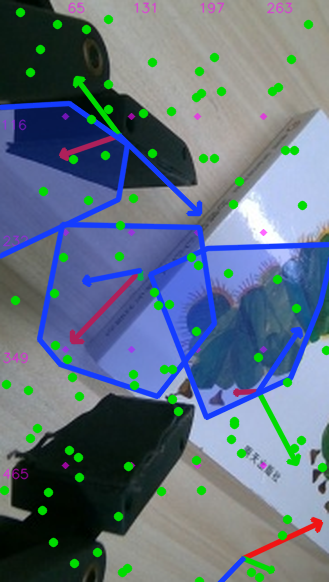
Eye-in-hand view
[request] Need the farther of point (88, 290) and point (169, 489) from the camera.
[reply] point (169, 489)
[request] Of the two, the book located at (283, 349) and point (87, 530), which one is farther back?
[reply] book located at (283, 349)
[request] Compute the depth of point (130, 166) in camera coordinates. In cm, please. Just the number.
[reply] 8.1
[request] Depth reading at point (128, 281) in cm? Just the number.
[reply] 14.3
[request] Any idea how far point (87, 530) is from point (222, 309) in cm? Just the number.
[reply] 8.6
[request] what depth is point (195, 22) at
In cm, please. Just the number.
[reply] 13.9
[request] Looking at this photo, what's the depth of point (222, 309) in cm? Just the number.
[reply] 14.3
